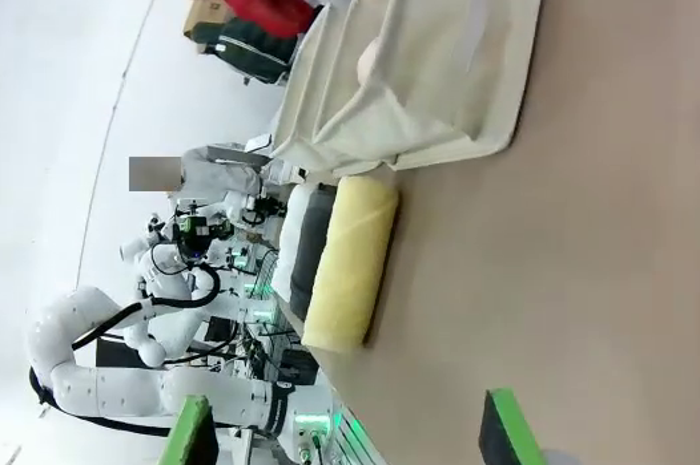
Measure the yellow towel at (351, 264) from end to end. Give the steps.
Real size ≈ 20.8 cm
Endpoints: (330, 349), (373, 179)
Size in pixels = √((373 - 330)² + (349 - 179)²) = 175 px
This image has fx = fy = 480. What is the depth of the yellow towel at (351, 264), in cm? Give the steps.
Distance = focal length · real size / size in pixels = 480 · 20.8 / 175 = 57.1 cm
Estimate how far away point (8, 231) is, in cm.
371.4
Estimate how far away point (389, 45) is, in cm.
32.8
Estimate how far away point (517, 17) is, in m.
0.364
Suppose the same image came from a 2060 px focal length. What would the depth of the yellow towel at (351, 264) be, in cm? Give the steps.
Distance = focal length · real size / size in pixels = 2060 · 20.8 / 175 = 244.8 cm
